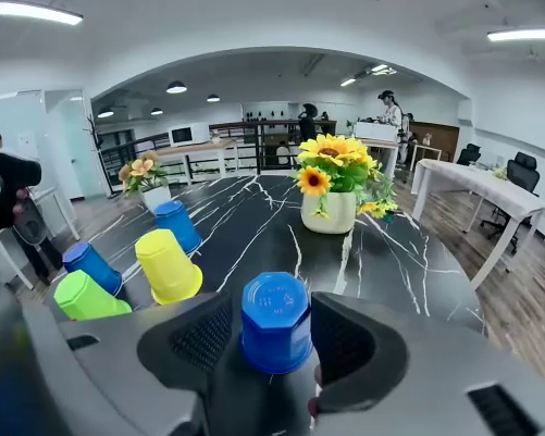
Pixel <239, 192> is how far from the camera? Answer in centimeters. The depth is 47.6 cm.
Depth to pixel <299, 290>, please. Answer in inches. Pixel <299, 290> sits about 4.6 in away.
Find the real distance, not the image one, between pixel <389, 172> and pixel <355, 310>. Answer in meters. I get 2.898 m.
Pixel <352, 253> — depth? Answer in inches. Roughly 9.8 in.
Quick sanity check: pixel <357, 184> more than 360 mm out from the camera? no
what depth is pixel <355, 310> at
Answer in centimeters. About 7.3 cm.
